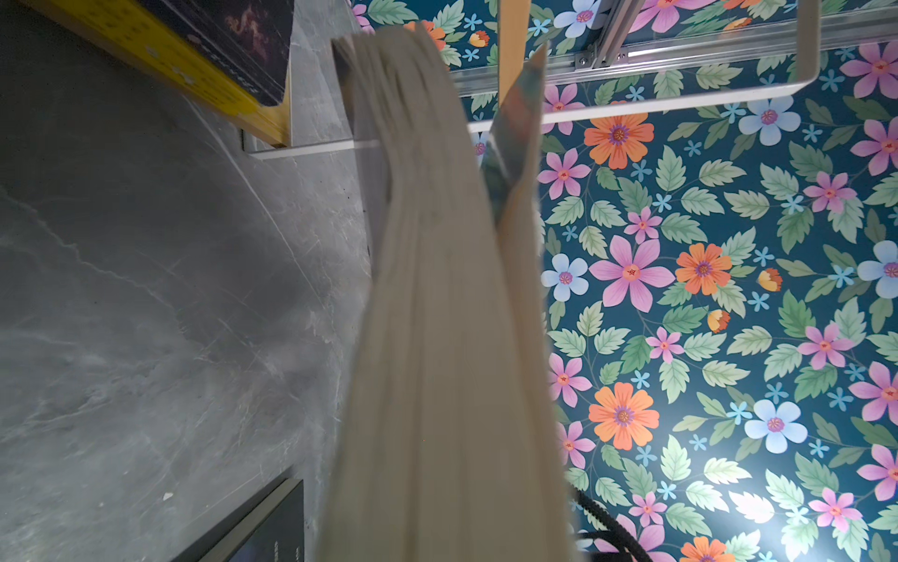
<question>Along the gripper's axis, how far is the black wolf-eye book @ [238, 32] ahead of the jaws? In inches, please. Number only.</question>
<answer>4.8</answer>
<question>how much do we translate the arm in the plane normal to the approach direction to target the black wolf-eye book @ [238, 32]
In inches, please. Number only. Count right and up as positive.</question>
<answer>(-3.5, 4.8)</answer>
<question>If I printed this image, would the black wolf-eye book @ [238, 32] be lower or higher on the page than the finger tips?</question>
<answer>higher</answer>
